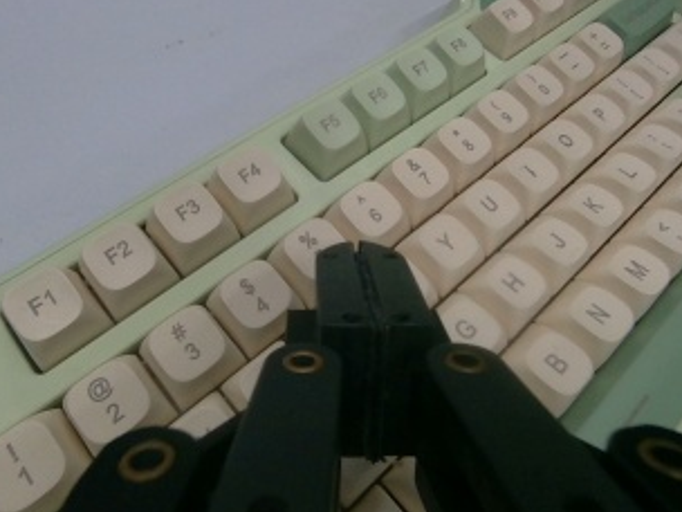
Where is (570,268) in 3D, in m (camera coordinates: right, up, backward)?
(0.059, -0.003, -0.131)

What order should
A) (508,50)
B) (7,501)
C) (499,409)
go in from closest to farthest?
(499,409), (7,501), (508,50)

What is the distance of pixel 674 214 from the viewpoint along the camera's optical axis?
0.14 metres

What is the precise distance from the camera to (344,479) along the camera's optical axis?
0.10m

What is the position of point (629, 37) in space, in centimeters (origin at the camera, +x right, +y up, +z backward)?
(10.2, 7.7, -17.9)

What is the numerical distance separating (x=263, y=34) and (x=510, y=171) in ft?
0.44

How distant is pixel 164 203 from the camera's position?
0.382ft

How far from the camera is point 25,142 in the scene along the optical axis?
17.3cm

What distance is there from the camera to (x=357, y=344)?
3.06 inches

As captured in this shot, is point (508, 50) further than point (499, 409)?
Yes

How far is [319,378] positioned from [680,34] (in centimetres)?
19.9

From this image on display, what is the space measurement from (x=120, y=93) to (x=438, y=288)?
15.1 centimetres

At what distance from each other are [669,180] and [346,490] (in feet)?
0.44

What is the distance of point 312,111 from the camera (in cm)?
13.8

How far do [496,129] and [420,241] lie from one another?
4.8 centimetres

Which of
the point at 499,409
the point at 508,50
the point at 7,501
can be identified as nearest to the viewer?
the point at 499,409

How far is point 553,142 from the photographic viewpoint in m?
0.15

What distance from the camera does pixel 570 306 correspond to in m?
0.12

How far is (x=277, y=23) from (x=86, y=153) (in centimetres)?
10.6

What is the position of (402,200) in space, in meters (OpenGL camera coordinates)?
(0.016, 0.015, -0.134)

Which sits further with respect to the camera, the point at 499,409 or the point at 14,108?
the point at 14,108

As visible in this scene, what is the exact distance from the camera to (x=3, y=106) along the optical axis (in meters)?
0.18

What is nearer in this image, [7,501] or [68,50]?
[7,501]
